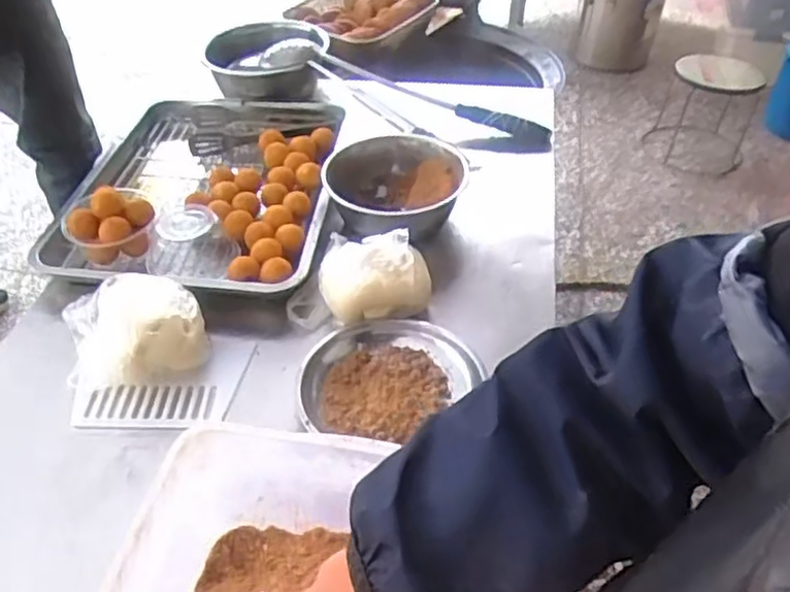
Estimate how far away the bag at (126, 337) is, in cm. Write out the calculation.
Opposite edges: (62, 318), (203, 318)
Real size ≈ 14.5 cm
Apparent size = 203 − 62 = 141 px
Focal length ≈ 710 px
Distance = focal length × real size ÷ apparent size = 710 × 14.5 ÷ 141 = 73.0 cm
